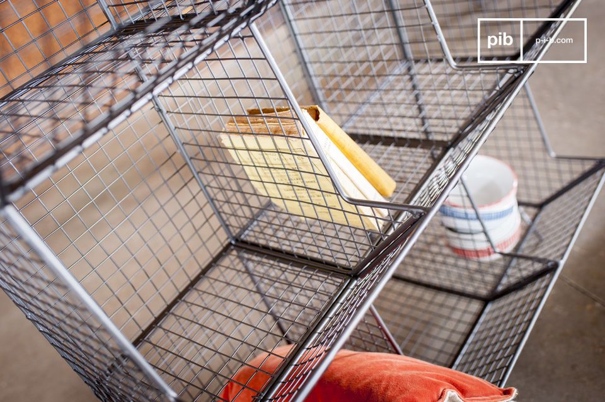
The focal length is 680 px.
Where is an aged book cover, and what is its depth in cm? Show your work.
Pixel: (299, 168)
Endpoints: (229, 123), (380, 221)
Size in pixels = sqrt((380 - 229)**2 + (221 - 123)**2) = 180 px
Real size ~ 19.0 cm
Depth = focal length * real size / size in pixels = 680 * 19.0 / 180 = 71.8 cm
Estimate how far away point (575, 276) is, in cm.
103.0
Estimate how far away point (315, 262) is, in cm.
77.2
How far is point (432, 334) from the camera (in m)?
1.005
